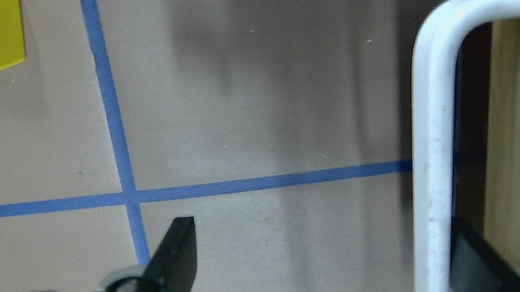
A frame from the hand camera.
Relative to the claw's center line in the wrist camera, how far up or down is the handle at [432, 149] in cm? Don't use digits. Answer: Up two centimetres
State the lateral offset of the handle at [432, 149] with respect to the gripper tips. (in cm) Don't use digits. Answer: Right four centimetres
